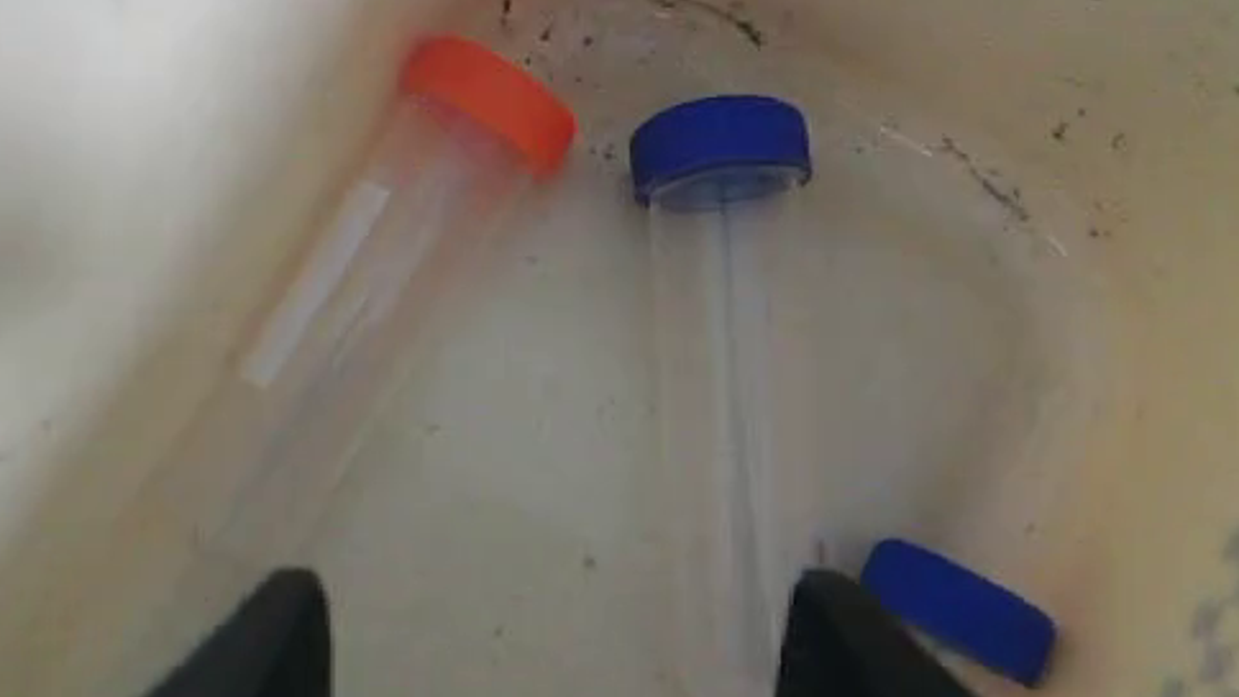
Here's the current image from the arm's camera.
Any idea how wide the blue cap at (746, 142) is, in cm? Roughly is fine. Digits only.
3
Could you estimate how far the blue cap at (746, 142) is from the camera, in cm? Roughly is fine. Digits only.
23
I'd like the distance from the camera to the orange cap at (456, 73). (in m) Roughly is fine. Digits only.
0.24
